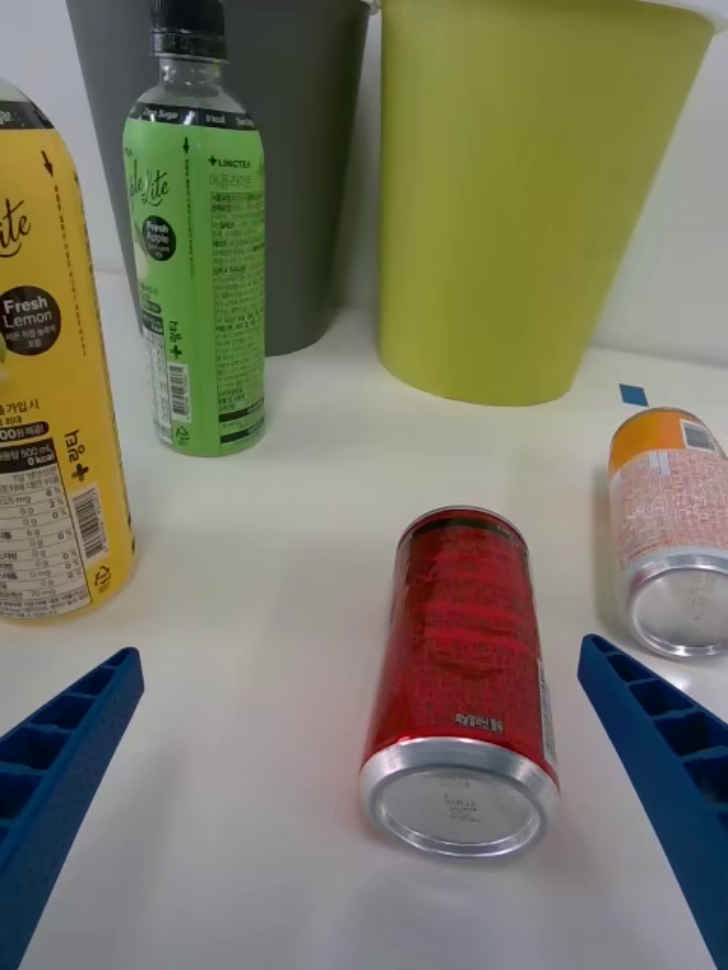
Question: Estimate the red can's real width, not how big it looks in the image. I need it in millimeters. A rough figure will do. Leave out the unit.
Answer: 47

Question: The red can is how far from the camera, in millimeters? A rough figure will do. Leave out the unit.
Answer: 156

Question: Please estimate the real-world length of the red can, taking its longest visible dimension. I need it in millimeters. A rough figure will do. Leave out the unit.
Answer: 110

